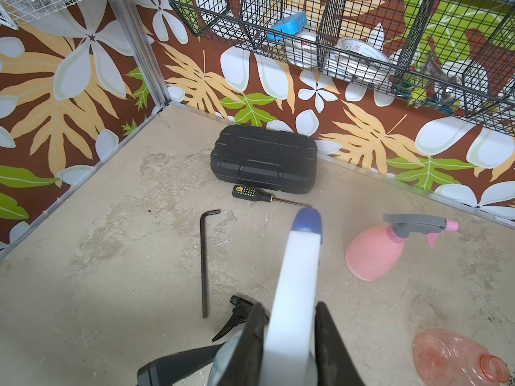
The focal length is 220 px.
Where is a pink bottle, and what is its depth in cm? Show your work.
Pixel: (452, 359)
Endpoints: (413, 357), (497, 357)
Size in the image = 497 - 413 = 84 px
True size: about 13.5 cm
Distance = focal length * true size / size in the image = 220 * 13.5 / 84 = 35.4 cm
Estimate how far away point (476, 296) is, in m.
0.45
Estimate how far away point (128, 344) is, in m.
0.36
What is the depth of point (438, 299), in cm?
43.9
